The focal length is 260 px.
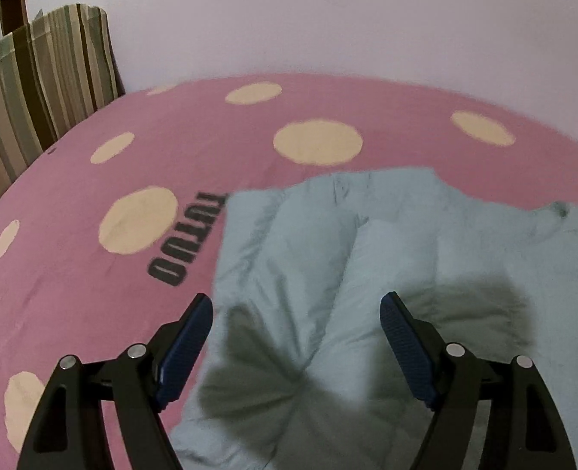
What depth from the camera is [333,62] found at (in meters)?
0.445

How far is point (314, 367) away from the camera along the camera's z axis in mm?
118

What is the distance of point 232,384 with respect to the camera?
0.112m

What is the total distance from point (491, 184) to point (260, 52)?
52.2 cm

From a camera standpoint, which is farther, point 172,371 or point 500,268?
point 500,268

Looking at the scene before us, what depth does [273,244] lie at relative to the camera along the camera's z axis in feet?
0.534

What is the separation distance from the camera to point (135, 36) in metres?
0.517

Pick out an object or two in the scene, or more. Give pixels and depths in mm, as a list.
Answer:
- pink bedsheet (83, 295): 170 mm

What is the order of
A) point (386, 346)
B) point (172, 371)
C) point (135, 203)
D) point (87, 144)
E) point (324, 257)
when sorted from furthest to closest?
1. point (87, 144)
2. point (135, 203)
3. point (324, 257)
4. point (386, 346)
5. point (172, 371)

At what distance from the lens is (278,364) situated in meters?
0.120

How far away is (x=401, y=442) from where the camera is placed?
0.087 meters

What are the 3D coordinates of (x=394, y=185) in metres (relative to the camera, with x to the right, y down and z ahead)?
(0.078, -0.037, 0.184)

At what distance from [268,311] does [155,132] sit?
368 mm

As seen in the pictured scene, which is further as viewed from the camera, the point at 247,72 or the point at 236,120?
the point at 247,72

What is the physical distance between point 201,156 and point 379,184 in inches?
7.99

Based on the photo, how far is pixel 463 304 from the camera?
0.125 metres

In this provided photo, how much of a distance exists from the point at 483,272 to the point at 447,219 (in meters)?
0.046

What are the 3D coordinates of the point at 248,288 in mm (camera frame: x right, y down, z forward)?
(-23, 30, 146)
